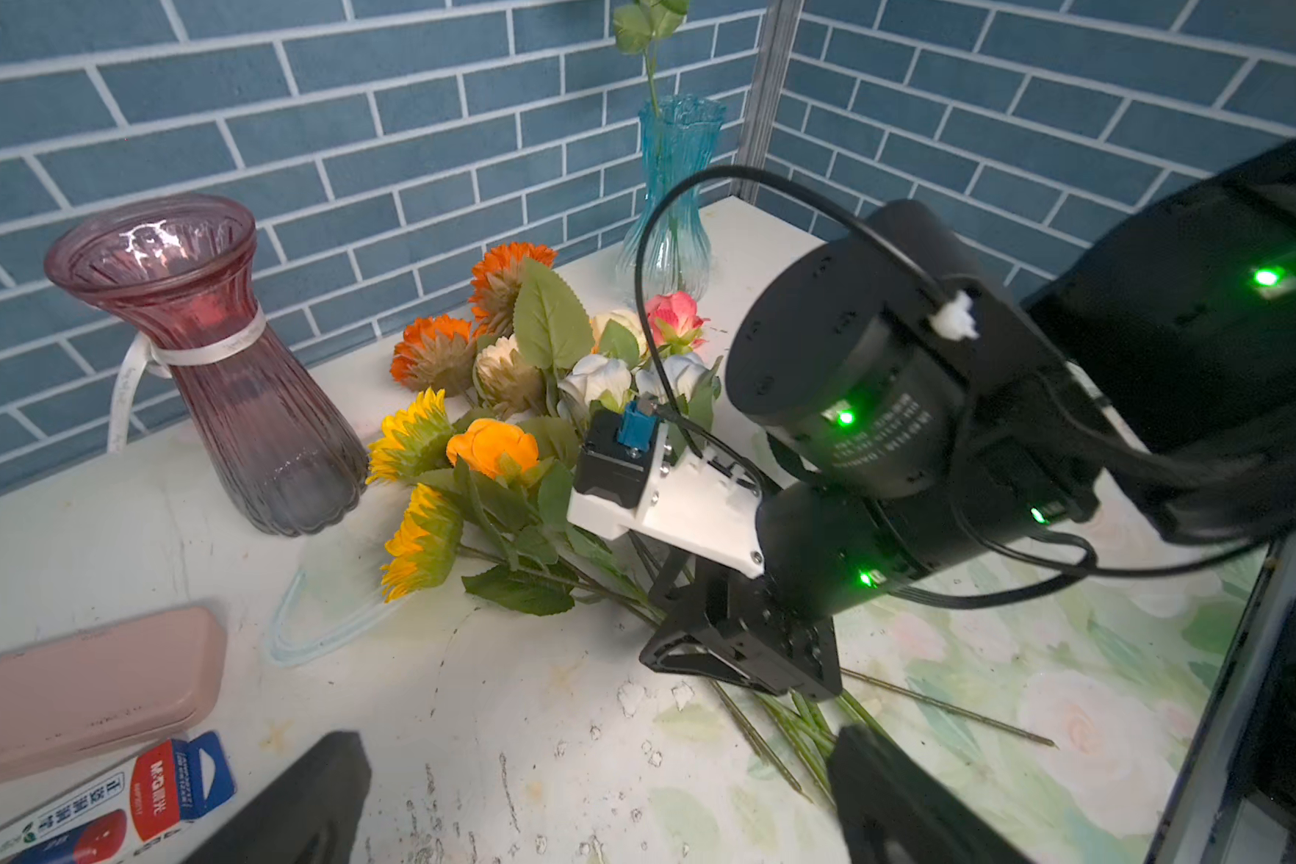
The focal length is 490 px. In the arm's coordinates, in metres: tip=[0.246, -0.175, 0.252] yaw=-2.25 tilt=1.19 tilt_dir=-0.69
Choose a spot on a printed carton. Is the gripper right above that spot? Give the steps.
Printed carton: pixel (97, 808)
Spot straight below the gripper: (584, 857)
Error right in the picture ≈ -0.273 m
Error up in the picture ≈ 0.018 m
Picture right, in the arm's axes = (cos(yaw), sin(yaw)) = (cos(-2.25), sin(-2.25)) = (-0.628, -0.778)
Picture up, in the arm's axes = (-sin(yaw), cos(yaw)) = (0.778, -0.628)
Move = error right × picture right + error up × picture up = -0.273 × (-0.628, -0.778) + 0.018 × (0.778, -0.628) = (0.185, 0.201) m
Target = tip + move = (0.246, -0.175) + (0.185, 0.201) = (0.431, 0.026) m
Distance to move = √(0.185² + 0.201²) = 0.273 m
Lined up (within 0.02 m)? 0.273 ≥ 0.02, so no
